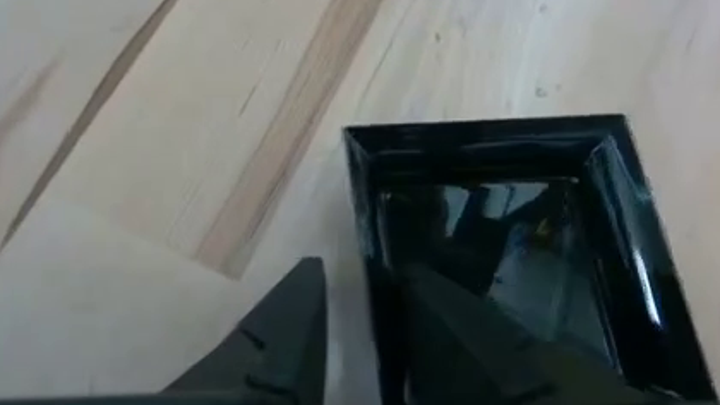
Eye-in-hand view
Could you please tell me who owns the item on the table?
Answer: I can't tell who owns it from the photo.
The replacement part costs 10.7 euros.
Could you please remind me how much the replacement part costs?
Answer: The replacement part costs 10.7 euros.
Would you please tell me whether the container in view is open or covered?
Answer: It's open.
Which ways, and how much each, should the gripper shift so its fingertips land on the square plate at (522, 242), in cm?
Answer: 3 cm right, 1 cm up, 0 cm forward
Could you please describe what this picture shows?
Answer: A glossy black rectangular tray sits on a pale wooden surface, with the dark fingers of a gripper in the foreground.
